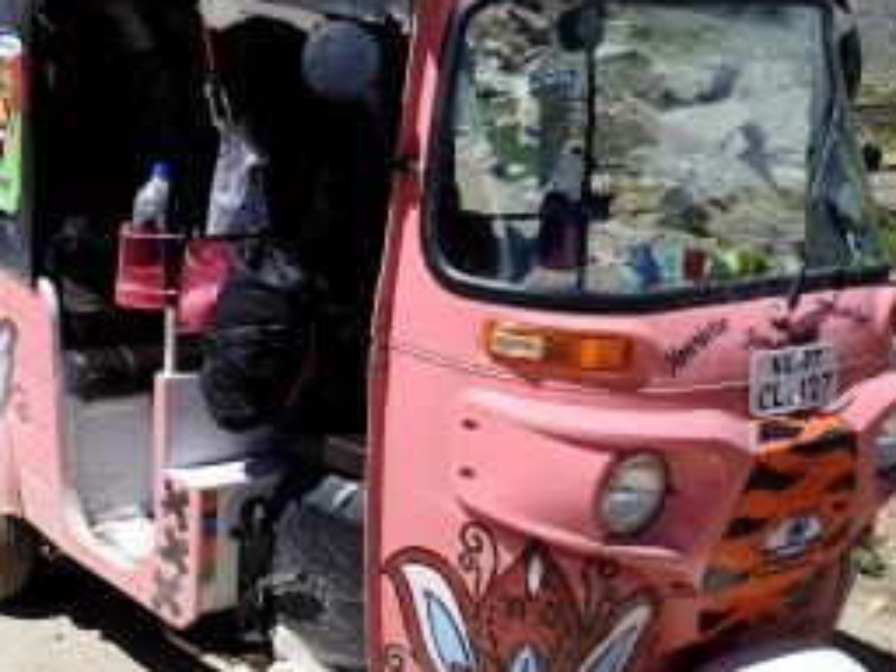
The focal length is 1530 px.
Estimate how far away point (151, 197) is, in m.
5.359
